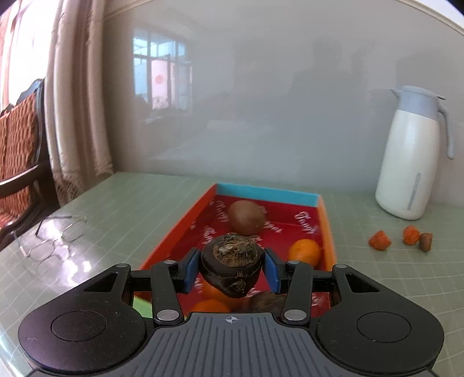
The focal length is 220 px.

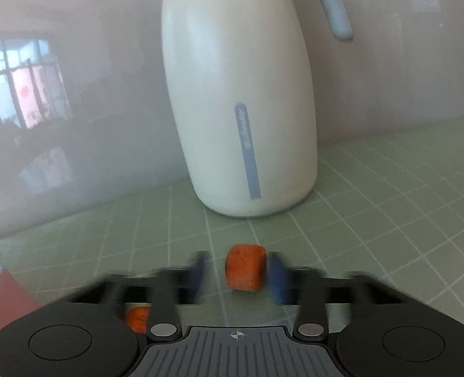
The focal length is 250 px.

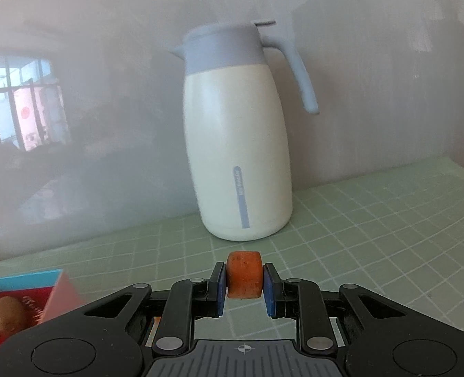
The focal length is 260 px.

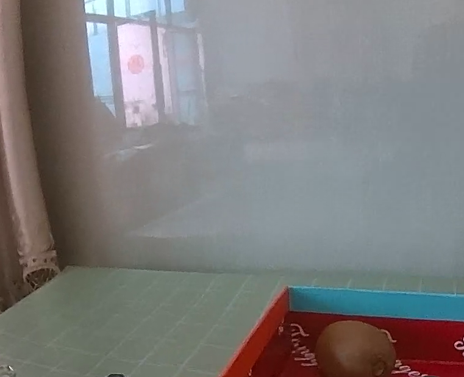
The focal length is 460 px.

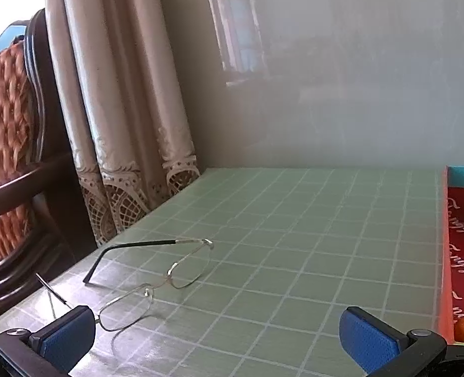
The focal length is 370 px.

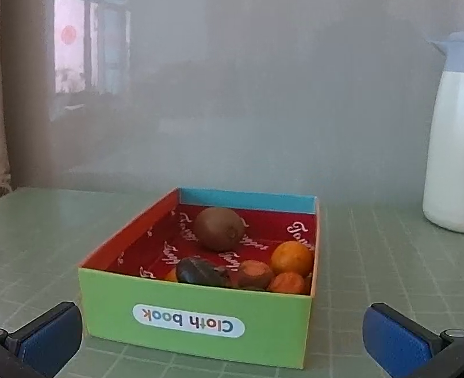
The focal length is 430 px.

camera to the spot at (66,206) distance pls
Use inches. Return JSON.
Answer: {"value_in": 24.1}
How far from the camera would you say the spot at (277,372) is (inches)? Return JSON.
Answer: {"value_in": 10.4}
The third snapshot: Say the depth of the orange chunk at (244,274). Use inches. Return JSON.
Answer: {"value_in": 4.7}
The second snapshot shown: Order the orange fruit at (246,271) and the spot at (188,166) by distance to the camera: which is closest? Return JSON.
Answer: {"value": "orange fruit at (246,271)"}
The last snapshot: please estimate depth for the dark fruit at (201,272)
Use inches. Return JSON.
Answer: {"value_in": 11.5}
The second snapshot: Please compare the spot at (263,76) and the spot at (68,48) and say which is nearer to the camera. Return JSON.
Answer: {"value": "spot at (263,76)"}
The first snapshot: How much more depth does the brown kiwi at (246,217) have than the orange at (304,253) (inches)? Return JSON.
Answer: {"value_in": 2.5}
